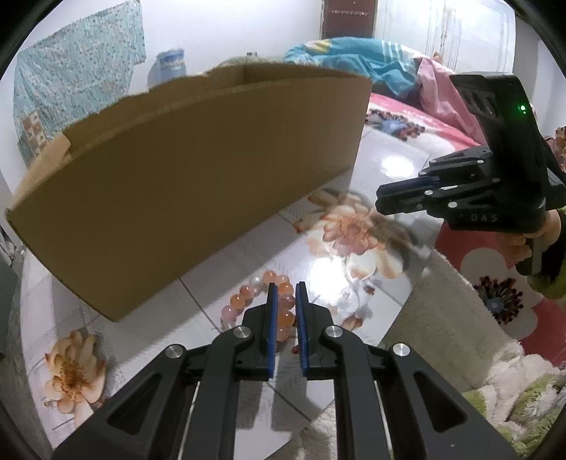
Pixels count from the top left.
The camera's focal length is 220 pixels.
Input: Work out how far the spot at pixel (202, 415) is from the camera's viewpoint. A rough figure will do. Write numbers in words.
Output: four centimetres
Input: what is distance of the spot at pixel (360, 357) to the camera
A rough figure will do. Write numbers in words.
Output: six centimetres
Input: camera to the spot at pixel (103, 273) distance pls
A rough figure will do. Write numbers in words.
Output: nine centimetres
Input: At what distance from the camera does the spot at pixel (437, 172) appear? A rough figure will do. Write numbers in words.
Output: sixteen centimetres
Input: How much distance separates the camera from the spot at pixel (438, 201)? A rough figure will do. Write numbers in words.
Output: thirteen centimetres
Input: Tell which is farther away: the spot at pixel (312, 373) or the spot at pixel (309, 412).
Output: the spot at pixel (309, 412)
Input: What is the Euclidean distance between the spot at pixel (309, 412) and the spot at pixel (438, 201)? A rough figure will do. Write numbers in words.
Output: seventeen centimetres
